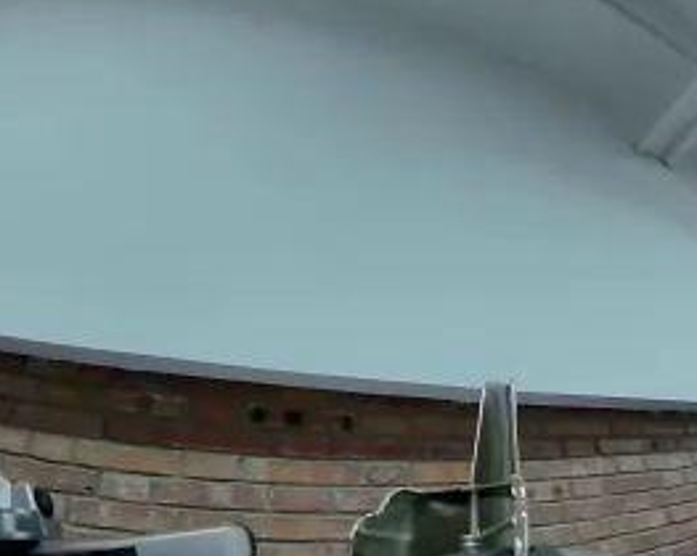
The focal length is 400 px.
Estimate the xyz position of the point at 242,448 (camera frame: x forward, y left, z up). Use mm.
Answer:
(862, 244, -350)

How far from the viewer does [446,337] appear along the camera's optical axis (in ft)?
2.988

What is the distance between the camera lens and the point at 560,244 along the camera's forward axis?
45.66 inches

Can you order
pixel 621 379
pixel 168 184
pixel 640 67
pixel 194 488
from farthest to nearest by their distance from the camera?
pixel 640 67, pixel 168 184, pixel 621 379, pixel 194 488

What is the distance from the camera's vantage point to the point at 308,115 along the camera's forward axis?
129.9cm

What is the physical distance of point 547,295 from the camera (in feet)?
3.381

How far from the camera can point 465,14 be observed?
178.6 cm

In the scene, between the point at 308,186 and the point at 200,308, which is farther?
the point at 308,186

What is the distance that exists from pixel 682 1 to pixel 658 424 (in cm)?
212.8

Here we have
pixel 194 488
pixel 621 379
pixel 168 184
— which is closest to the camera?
pixel 194 488

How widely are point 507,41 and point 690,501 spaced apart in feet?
7.232

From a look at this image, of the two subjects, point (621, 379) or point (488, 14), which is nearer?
point (621, 379)

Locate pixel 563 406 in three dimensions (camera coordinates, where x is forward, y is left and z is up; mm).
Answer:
(976, -586, -361)

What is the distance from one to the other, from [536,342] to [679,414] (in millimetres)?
705

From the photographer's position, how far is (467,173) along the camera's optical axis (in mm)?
1265

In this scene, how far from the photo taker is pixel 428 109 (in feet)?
4.686

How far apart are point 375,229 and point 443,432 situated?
0.546 meters

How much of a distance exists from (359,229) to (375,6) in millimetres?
1417

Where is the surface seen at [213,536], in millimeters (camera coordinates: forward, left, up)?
(186, 76, -121)

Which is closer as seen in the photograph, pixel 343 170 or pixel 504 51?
pixel 343 170

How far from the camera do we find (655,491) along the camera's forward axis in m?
0.835

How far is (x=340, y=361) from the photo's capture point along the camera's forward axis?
0.852 metres

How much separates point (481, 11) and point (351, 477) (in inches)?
79.98
